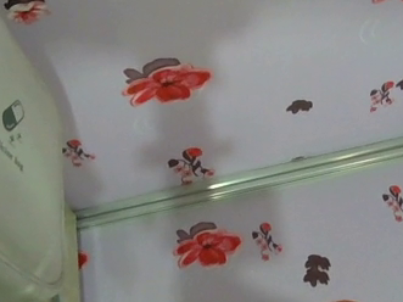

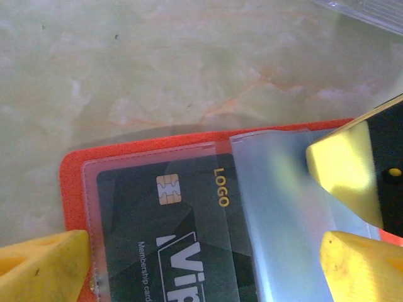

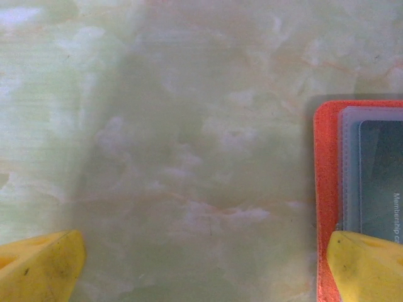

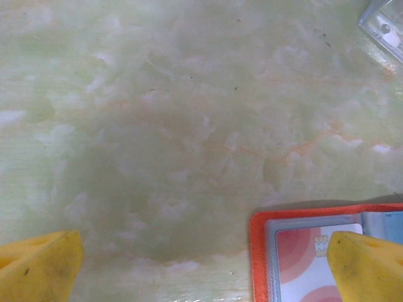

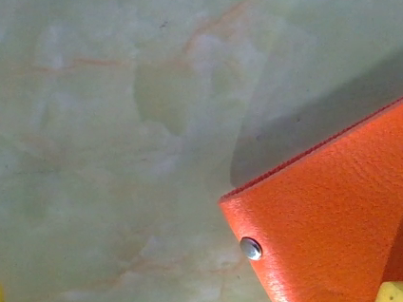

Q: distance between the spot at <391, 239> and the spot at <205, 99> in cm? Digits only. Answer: 5.8
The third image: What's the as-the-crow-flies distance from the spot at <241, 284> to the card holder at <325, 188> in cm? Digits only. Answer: 5.2
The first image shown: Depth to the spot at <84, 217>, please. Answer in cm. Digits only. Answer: 87.1
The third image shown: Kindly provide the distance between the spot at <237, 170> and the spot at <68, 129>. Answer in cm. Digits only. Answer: 6.9
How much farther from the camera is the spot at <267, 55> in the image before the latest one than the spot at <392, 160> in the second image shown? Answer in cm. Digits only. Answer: 9.0
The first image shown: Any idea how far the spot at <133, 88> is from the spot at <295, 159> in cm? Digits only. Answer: 35.8
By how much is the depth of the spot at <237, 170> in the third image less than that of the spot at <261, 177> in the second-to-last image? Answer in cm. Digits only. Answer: 4.7
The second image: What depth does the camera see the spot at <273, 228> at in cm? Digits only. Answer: 10.5
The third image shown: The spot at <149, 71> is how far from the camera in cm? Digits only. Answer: 10.1
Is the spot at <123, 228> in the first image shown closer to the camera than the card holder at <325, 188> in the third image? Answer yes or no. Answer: No
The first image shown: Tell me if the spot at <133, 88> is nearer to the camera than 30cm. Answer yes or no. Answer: No
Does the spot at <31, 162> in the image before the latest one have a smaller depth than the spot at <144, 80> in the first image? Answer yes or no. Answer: Yes
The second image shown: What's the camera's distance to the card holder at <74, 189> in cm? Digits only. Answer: 9.5
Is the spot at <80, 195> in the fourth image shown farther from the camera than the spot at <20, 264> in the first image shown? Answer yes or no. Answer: No
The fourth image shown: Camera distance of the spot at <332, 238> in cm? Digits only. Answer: 9.3
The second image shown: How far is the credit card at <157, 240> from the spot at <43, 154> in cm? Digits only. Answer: 5.6
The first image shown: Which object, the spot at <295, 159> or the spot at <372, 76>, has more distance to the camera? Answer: spot at <295, 159>
